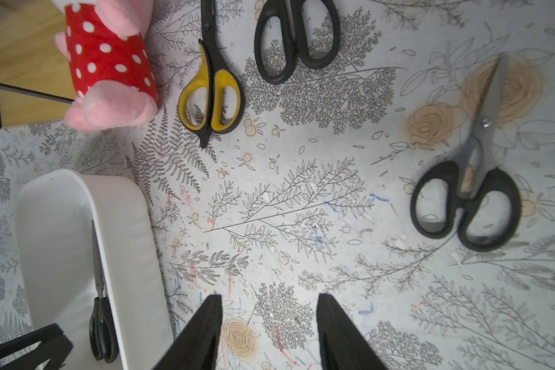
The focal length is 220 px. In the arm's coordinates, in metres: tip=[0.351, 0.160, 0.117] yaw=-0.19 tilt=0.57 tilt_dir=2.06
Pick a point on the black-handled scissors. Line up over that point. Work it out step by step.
Black-handled scissors: at (492, 179)
Spot straight below the gripper: (314, 241)
Gap right in the image ≈ 0.115 m
Gap up in the image ≈ 0.052 m
Image right, in the arm's axes = (cos(yaw), sin(yaw)) = (cos(-0.19), sin(-0.19)) = (0.982, -0.189)
Image up, in the arm's axes = (-sin(yaw), cos(yaw)) = (0.189, 0.982)
Move = gap right × image right + gap up × image up = 0.115 × (0.982, -0.189) + 0.052 × (0.189, 0.982) = (0.123, 0.029) m
New position = tip + move = (0.351, 0.160) + (0.123, 0.029) = (0.474, 0.189) m
Distance to move = √(0.123² + 0.029²) = 0.126 m
Lined up before moving (within 0.02 m)? 0.126 ≥ 0.02, so no
